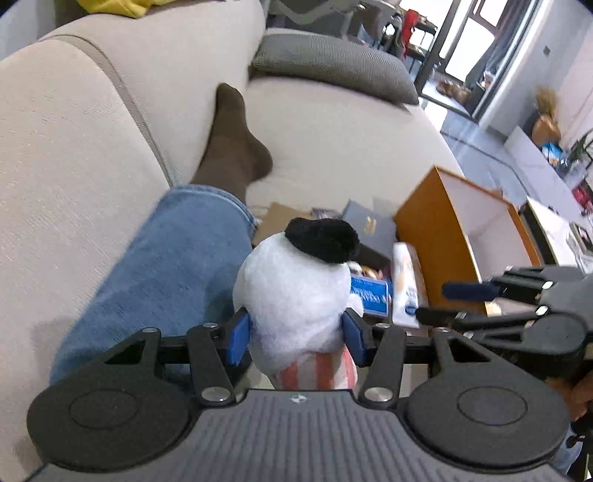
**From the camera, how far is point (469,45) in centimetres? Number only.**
158.6

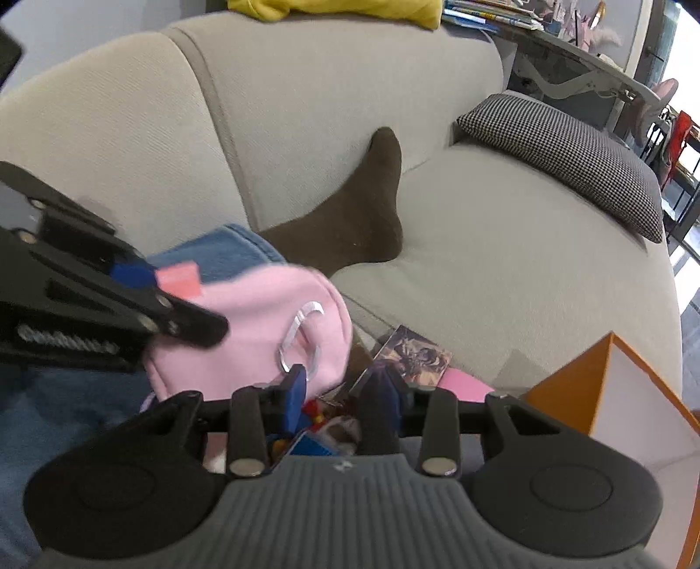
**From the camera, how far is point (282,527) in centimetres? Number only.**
4.0

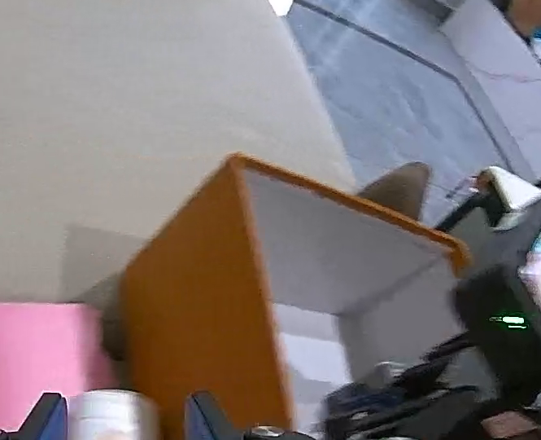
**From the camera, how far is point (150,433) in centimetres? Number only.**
24.6

